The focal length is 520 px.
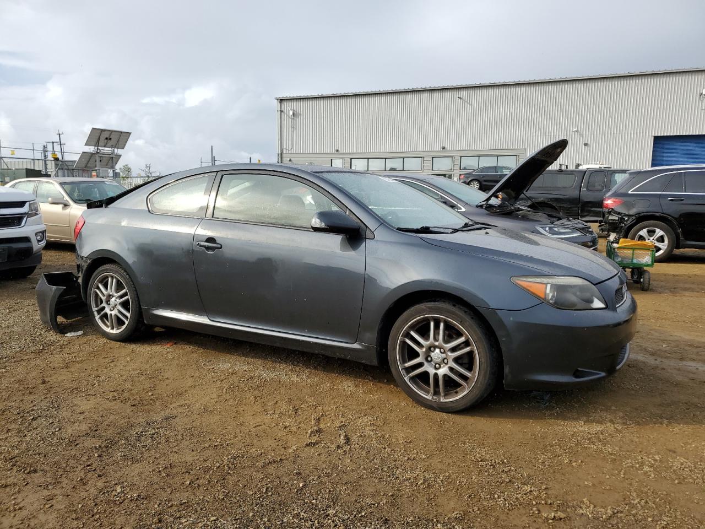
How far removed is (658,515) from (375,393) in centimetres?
173

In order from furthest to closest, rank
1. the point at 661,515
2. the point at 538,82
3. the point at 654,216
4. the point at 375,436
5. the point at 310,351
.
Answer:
the point at 538,82 → the point at 654,216 → the point at 310,351 → the point at 375,436 → the point at 661,515

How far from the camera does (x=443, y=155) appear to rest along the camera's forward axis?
111 feet

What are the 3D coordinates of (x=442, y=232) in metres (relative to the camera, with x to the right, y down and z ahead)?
(0.62, -0.22, 3.57)

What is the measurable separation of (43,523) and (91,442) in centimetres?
67

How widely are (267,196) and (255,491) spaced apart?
7.08 ft

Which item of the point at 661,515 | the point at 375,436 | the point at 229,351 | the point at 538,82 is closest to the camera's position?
the point at 661,515

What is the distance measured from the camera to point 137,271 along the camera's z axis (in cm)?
424

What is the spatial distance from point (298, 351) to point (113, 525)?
7.49ft

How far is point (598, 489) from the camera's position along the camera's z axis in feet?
7.90

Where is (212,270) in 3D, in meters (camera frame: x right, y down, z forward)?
(-1.04, 0.04, 3.88)

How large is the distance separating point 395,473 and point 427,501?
0.83 ft

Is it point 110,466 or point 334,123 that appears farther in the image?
point 334,123

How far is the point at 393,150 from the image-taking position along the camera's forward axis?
35.1 meters

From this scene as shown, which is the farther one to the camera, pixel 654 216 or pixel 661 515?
pixel 654 216

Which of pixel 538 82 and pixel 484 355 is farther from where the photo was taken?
pixel 538 82

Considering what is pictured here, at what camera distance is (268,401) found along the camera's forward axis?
132 inches

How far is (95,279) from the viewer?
4.51m

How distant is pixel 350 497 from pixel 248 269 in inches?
73.8

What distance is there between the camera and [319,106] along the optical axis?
119 feet

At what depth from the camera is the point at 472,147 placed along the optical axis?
3322 cm

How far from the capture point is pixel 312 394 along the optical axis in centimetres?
346

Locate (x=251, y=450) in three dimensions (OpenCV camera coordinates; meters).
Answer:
(-0.53, 0.97, 2.74)
